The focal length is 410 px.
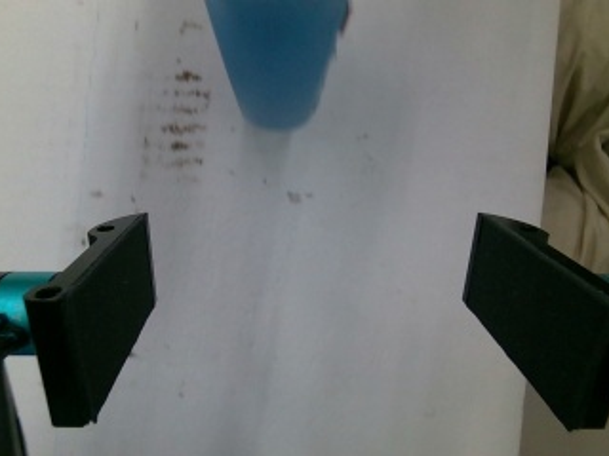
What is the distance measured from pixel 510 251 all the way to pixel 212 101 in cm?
21.5

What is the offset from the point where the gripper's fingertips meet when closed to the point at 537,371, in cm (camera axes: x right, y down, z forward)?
(4.5, 2.1, -2.9)

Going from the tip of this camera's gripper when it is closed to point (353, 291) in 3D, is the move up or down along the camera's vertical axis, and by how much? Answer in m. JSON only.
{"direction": "down", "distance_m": 0.033}

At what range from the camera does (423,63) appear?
0.274 m

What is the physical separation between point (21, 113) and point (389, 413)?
0.306m

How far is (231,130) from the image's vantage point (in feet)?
0.857

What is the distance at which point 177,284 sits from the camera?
25.7 centimetres

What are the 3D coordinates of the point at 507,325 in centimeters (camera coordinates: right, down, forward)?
(4.4, 2.2, 9.4)

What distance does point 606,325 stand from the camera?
0.228ft

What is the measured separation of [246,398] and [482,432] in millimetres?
156

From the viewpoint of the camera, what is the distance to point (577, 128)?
436 millimetres

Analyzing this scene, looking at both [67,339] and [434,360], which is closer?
[67,339]

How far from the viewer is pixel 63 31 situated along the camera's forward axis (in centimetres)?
25.4

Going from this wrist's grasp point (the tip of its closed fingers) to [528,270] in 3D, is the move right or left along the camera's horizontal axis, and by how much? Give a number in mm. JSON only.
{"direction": "right", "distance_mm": 44}

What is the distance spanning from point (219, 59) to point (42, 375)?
23.7 centimetres

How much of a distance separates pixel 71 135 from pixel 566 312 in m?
0.273

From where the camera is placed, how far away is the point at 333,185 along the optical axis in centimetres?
26.7

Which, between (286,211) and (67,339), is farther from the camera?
(286,211)

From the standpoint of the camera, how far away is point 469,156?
274 millimetres

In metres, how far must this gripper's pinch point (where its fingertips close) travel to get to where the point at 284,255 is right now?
0.151

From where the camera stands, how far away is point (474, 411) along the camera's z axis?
27.7 centimetres

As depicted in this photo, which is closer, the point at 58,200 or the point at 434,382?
the point at 58,200

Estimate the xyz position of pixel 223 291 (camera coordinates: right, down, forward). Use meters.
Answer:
(-0.052, 0.041, 0.260)

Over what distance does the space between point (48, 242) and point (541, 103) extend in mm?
330

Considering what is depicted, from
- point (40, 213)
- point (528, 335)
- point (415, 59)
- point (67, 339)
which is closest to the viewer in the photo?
point (67, 339)

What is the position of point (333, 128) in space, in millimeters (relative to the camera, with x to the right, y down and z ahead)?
(18, -64, 267)

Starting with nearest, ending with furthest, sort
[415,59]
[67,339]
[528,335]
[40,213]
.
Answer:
[67,339] < [528,335] < [40,213] < [415,59]
